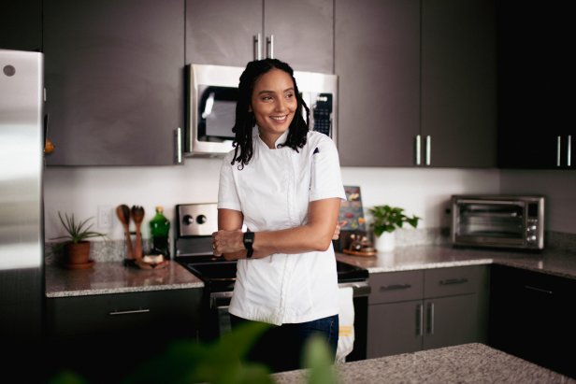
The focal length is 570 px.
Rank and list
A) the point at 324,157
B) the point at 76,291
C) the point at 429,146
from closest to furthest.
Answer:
the point at 324,157 → the point at 76,291 → the point at 429,146

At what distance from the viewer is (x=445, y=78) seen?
130 inches

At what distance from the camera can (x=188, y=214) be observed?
299 centimetres

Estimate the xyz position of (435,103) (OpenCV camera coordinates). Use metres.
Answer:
(0.85, -0.51, 3.28)

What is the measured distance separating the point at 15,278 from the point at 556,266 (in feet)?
8.01

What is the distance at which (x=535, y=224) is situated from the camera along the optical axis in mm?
3201

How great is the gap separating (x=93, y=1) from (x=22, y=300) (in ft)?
4.35

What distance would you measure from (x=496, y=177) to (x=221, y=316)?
2362mm

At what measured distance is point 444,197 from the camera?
376cm

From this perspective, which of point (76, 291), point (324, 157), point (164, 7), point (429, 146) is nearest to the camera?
point (324, 157)

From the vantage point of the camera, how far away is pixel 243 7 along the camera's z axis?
9.20 ft

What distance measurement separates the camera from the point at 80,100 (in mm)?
2523

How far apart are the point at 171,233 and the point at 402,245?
1.45 m

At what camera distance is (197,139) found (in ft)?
8.77

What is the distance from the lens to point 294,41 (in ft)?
9.55

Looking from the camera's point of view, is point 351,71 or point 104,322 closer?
point 104,322

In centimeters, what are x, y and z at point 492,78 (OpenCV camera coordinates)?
(123, -68, 344)

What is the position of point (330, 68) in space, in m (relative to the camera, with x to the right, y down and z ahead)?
(0.22, -0.65, 3.01)

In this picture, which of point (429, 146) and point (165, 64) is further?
point (429, 146)

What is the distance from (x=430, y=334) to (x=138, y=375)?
2781mm

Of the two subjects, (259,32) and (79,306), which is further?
(259,32)

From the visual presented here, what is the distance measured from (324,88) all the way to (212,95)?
1.98ft

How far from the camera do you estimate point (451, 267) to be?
2992 millimetres
